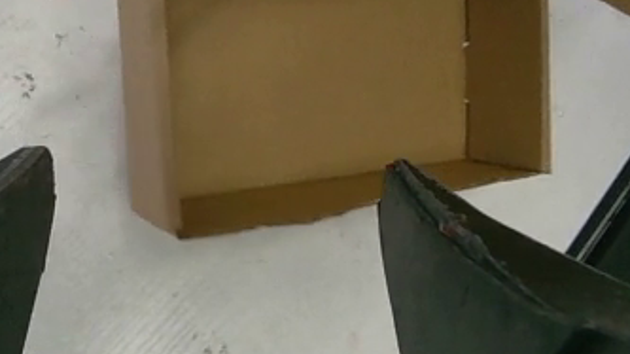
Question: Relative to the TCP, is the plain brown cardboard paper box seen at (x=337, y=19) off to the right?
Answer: Yes.

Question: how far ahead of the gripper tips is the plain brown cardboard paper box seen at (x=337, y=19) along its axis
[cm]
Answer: 16.1 cm.

